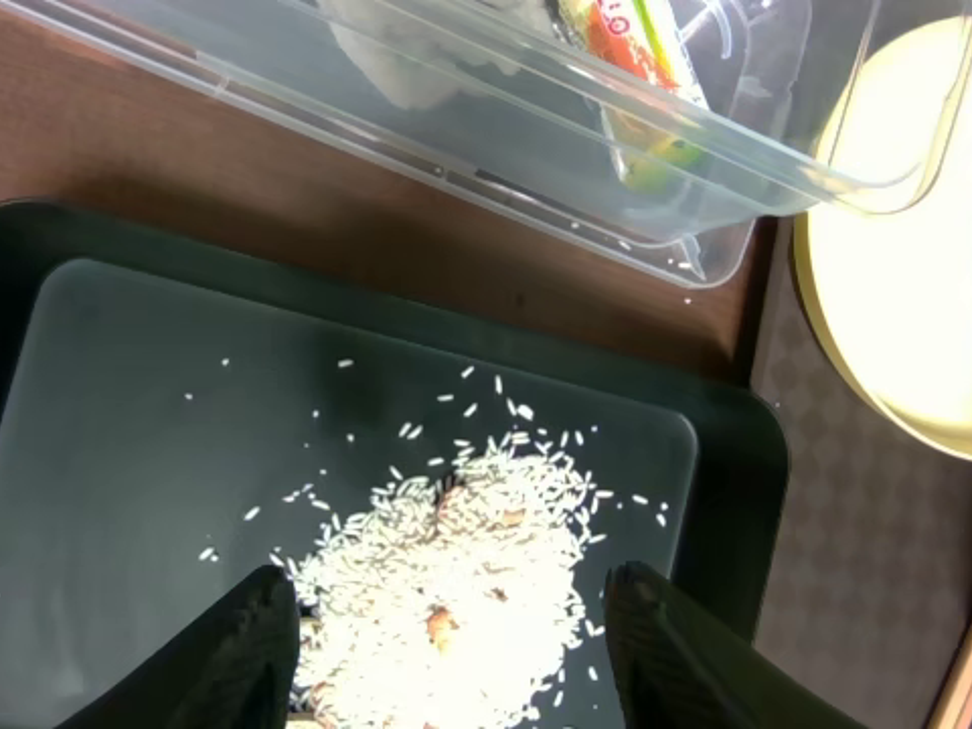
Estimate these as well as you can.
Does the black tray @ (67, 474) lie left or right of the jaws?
left
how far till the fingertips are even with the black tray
10.8 centimeters
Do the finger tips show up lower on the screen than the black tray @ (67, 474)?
yes
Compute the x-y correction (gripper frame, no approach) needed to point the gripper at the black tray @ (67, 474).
left by 12.4 centimeters, then down by 5.6 centimeters
